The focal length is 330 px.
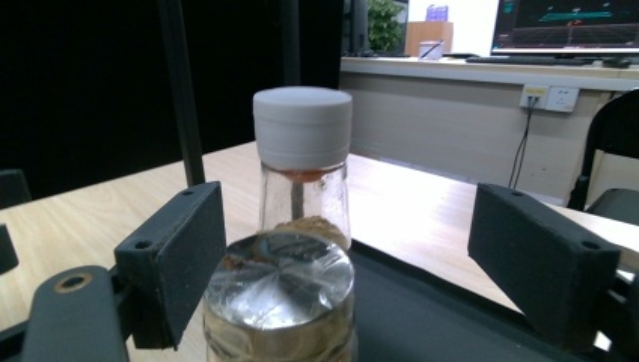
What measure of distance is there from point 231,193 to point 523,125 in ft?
4.278

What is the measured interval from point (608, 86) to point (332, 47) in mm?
1022

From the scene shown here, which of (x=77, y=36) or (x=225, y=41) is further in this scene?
(x=225, y=41)

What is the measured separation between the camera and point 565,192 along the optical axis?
128.2 cm

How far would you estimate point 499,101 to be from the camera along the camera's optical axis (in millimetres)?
1348

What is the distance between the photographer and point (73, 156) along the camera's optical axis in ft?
2.974

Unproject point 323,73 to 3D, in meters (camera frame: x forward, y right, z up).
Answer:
(1.492, 0.025, 0.491)

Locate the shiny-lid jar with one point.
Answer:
(282,302)

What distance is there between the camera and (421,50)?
64.88 inches

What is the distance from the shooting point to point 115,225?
353 millimetres

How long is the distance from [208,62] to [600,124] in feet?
4.288

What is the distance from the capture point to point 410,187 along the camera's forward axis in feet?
1.626

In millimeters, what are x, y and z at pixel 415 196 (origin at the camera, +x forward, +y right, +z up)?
(467, 138, -22)

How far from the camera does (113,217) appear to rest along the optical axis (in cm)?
36.9

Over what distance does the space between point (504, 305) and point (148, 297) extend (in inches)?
10.37

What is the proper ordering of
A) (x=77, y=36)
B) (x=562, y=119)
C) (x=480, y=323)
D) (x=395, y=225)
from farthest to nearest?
(x=562, y=119) > (x=77, y=36) > (x=395, y=225) > (x=480, y=323)

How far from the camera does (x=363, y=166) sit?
0.577 metres

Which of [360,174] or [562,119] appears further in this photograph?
[562,119]
